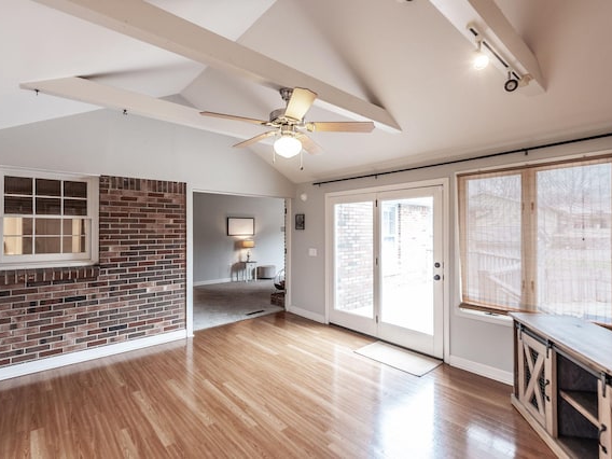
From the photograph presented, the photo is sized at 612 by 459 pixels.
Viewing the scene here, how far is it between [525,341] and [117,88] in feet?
13.1

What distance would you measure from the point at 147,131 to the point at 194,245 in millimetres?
4685

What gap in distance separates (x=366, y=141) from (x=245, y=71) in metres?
2.11

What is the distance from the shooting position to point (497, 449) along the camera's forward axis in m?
2.12

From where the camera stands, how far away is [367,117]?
2801 mm

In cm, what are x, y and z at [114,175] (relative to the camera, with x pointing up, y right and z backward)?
(66, -232, -361)

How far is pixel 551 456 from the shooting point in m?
2.06

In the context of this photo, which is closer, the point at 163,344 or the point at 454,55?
the point at 454,55

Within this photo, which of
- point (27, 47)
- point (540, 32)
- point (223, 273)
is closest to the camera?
point (27, 47)

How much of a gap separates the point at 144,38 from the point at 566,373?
334 centimetres

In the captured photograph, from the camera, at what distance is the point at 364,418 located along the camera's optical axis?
2.44 m

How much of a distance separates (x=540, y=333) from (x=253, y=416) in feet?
7.42

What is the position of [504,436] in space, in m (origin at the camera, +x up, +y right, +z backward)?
(-1.50, 1.43, -2.25)

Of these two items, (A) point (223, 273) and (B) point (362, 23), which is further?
(A) point (223, 273)

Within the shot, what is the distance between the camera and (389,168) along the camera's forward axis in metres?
4.02

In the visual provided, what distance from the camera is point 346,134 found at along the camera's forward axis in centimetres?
363

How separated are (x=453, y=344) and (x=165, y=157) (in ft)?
13.8

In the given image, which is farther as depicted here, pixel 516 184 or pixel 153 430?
pixel 516 184

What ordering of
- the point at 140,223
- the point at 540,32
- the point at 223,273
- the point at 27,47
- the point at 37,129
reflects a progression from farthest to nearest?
the point at 223,273 > the point at 140,223 > the point at 37,129 > the point at 540,32 > the point at 27,47

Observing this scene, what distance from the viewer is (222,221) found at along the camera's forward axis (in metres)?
8.60

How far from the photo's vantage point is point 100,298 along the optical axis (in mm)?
3545

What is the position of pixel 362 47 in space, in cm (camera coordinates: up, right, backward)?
(147, 45, -247)

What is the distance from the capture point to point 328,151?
4.12 metres
